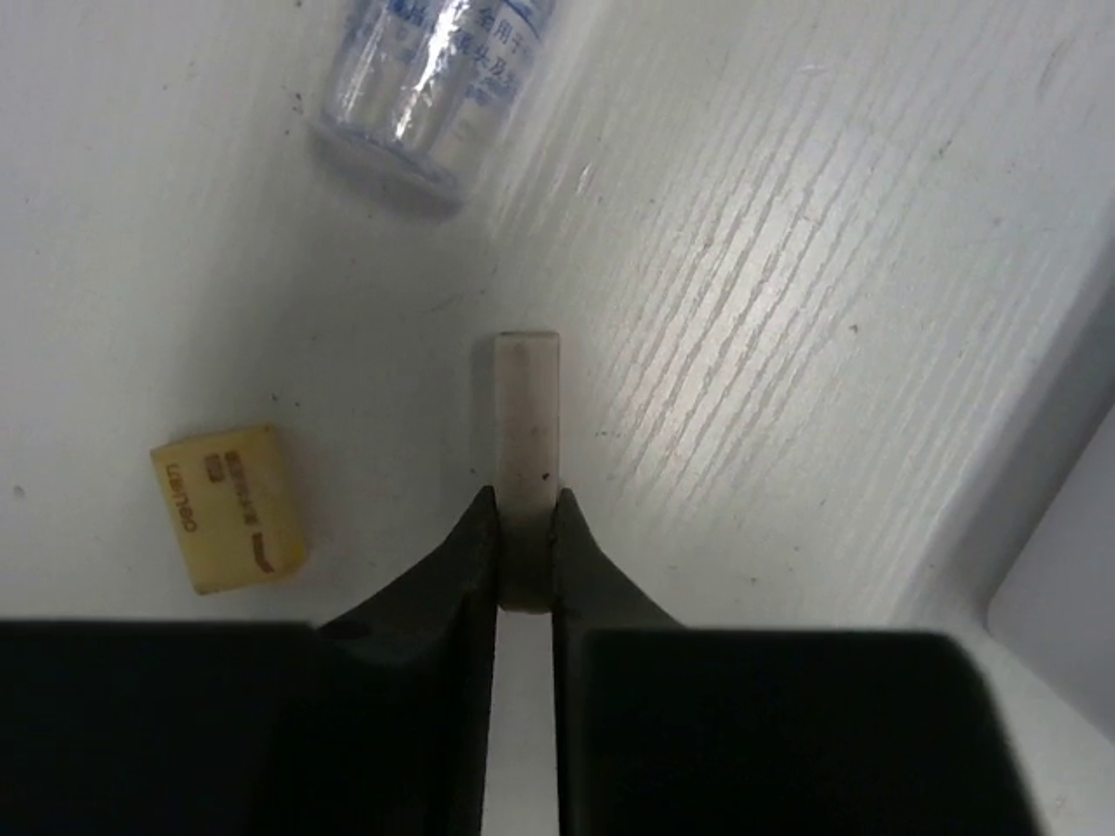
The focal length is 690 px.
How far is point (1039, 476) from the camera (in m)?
0.15
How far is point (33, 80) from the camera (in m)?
0.13
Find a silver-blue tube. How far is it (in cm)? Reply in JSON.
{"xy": [438, 79], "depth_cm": 10.9}
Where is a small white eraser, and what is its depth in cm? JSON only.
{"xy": [527, 410], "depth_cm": 13.3}
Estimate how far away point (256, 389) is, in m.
0.15
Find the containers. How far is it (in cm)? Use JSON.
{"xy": [1063, 525], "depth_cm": 14.3}
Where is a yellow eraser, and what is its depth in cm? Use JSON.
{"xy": [229, 505], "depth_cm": 13.8}
